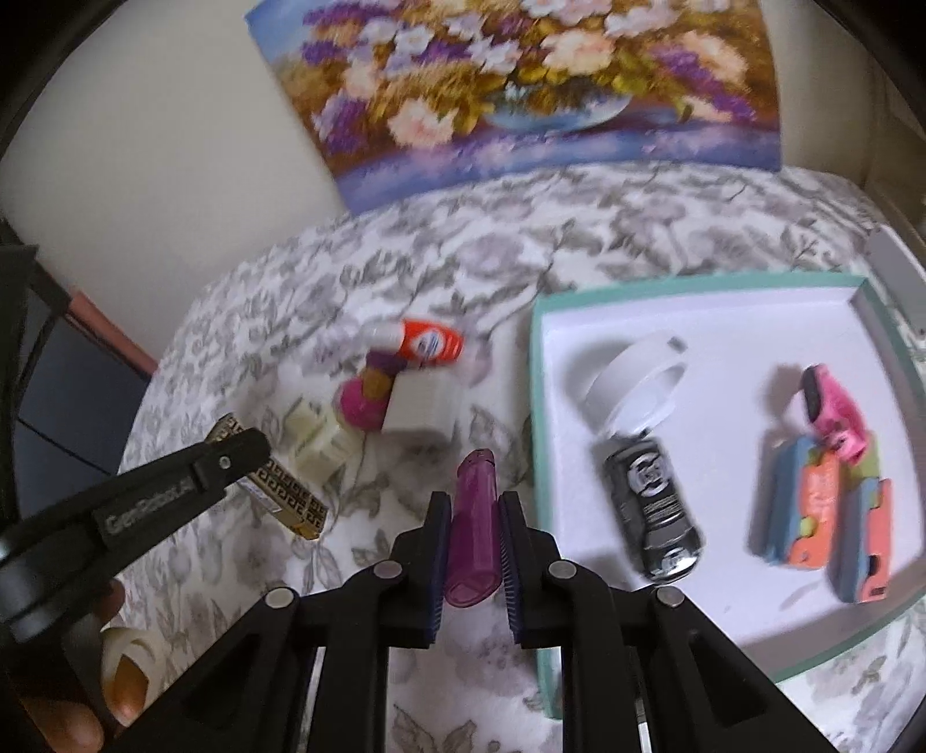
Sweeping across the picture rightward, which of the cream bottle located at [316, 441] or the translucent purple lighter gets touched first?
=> The cream bottle.
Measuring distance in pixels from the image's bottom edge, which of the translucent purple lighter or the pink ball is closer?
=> The translucent purple lighter.
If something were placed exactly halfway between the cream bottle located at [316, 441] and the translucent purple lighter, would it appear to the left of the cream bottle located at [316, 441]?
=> No.
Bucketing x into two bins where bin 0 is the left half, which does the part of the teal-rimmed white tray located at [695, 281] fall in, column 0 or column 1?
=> Column 1.
